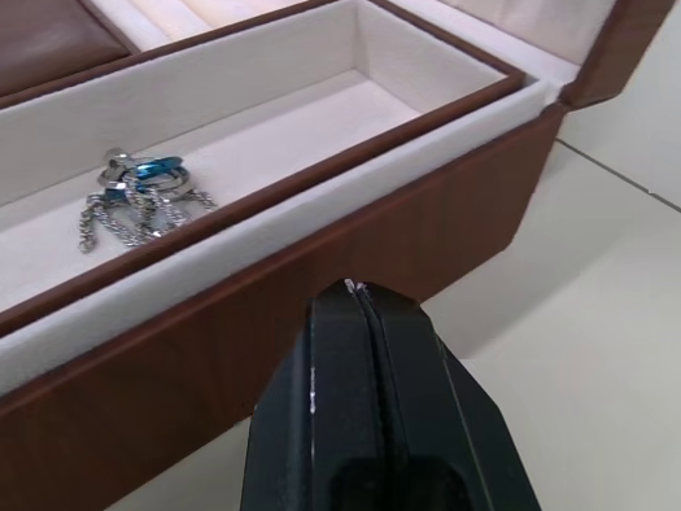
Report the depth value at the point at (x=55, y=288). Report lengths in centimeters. approximately 7.7 cm
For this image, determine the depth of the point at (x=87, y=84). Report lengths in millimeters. approximately 123 mm
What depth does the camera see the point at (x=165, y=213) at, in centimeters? approximately 12.9 cm
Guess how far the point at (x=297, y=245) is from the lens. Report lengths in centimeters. approximately 9.9 cm
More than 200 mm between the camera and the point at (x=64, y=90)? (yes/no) no
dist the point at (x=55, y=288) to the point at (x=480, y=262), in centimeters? approximately 12.2 cm
